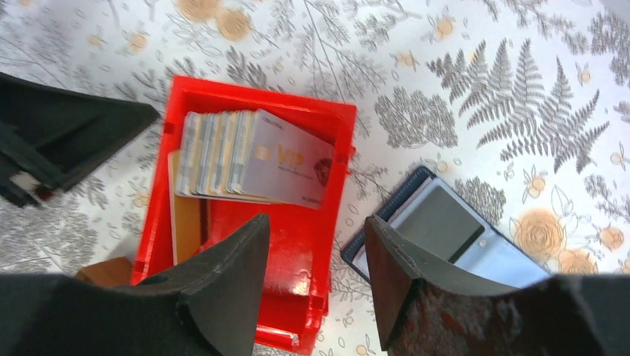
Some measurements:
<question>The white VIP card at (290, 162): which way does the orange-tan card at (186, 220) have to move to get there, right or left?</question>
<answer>Right</answer>
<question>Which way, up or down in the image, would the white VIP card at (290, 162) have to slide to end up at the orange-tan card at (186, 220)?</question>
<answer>Down</answer>
